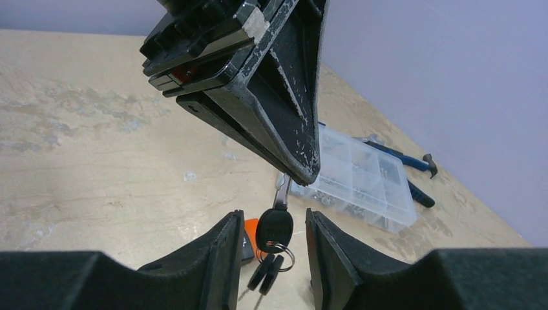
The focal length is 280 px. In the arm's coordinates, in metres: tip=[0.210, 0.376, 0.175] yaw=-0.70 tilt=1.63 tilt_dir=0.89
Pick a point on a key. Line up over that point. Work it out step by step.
Key: at (274, 225)
Going straight down, the gripper lands at: (270, 216)
Error right in the picture: about 0.002 m
Error up in the picture: about -0.006 m
Picture right, in the arm's axes = (cos(yaw), sin(yaw)) = (cos(-0.70), sin(-0.70)) = (0.765, -0.644)
Picture up, in the arm's axes = (-sin(yaw), cos(yaw)) = (0.644, 0.765)
Move = error right * picture right + error up * picture up = 0.002 * (0.765, -0.644) + (-0.006) * (0.644, 0.765) = (-0.002, -0.006) m
Target = tip + move = (0.210, 0.376) + (-0.002, -0.006) = (0.208, 0.370) m
Distance to move = sqrt((-0.002)^2 + (-0.006)^2) = 0.006 m
Lined up before moving (within 0.02 m)? 0.006 < 0.02, so yes
